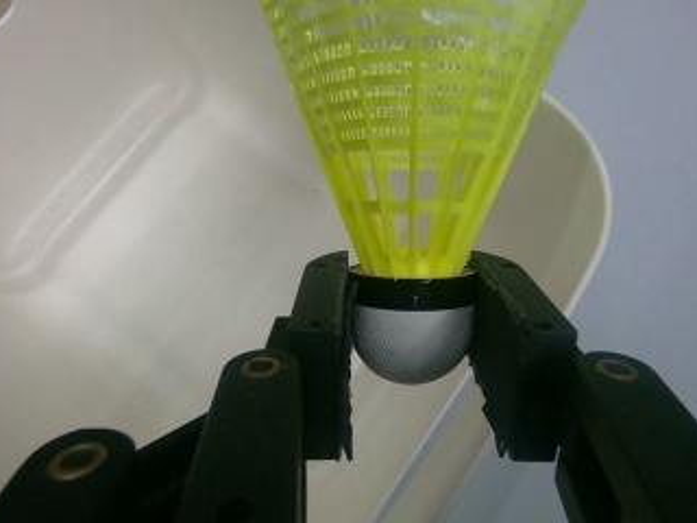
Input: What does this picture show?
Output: It shows a close-up of black gripper jaws pinching the base of a bright yellow plastic shuttlecock, with an open white container behind it.
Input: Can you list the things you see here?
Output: A yellow shuttlecock with a pale rounded tip, a black two-fingered gripper, a white bin and a plain bluish-grey surface.
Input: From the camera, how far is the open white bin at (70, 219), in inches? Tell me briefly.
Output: Looks like 11.1 inches.
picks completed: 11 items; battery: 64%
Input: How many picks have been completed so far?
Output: 11 items
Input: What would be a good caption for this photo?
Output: A robotic gripper holds a yellow shuttlecock over a white bin.
